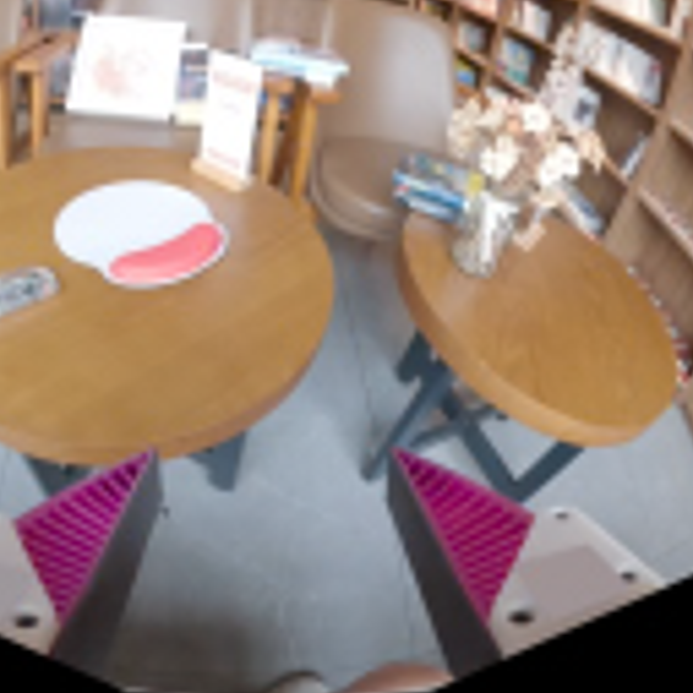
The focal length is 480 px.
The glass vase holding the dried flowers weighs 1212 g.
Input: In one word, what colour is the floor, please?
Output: Grey
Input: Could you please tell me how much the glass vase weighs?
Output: 1212 g
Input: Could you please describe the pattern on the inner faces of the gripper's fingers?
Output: They have a pattern of parallel ridges or stripes.
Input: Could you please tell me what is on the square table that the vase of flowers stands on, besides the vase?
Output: That table is rounded, not square; there are books.
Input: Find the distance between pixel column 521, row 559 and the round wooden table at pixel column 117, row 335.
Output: about 49.4 cm
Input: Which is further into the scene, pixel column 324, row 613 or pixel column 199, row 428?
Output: pixel column 324, row 613
